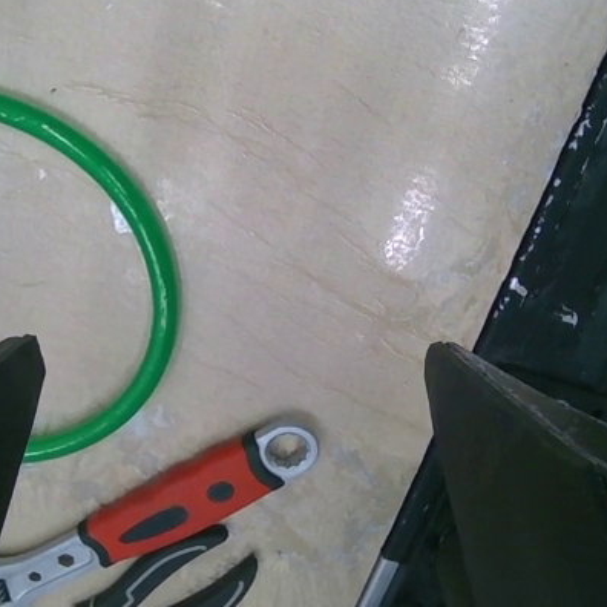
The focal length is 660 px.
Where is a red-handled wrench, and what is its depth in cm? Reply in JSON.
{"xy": [216, 483], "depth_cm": 32.9}
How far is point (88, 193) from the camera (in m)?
0.298
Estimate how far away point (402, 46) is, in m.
0.281
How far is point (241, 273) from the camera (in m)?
0.312
